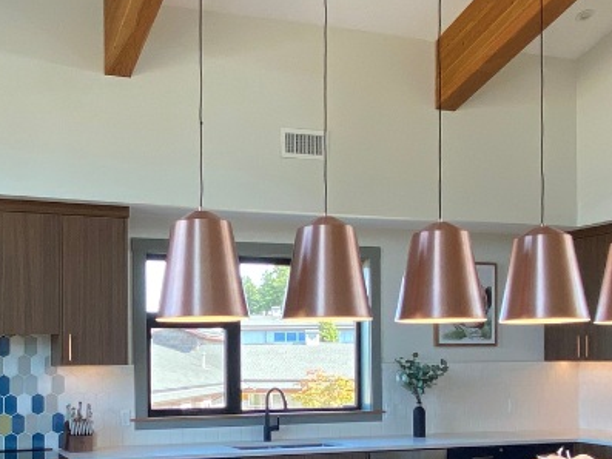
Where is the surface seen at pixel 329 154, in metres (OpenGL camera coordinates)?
(0.14, 0.50, -5.93)

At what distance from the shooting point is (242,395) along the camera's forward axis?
5.91 m

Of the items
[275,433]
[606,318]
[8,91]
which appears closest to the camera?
[606,318]

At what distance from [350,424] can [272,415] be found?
666 mm

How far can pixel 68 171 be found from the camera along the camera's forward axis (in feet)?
16.6

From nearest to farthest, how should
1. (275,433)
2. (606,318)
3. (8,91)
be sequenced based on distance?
1. (606,318)
2. (8,91)
3. (275,433)

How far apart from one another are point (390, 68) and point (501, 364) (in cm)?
245

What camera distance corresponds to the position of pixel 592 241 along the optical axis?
6824 mm

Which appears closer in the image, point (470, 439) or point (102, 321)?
point (102, 321)

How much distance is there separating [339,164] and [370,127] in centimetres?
37

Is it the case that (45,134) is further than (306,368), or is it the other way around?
(306,368)

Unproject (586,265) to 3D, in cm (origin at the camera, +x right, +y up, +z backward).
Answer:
(208, -29, -684)

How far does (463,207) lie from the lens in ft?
20.8

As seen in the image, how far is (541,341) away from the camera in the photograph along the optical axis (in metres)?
7.10

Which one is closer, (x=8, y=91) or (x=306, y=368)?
(x=8, y=91)

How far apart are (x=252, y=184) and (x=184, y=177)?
47 cm

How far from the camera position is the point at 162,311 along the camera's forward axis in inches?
106

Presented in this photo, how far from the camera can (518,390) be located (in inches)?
275

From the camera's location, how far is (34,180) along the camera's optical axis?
16.2 ft

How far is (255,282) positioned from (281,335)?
0.42 meters

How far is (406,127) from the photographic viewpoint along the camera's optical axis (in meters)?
6.23

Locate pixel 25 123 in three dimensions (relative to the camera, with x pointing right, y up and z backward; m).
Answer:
(-1.65, 0.63, -4.95)

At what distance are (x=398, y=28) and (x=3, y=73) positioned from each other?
275 cm
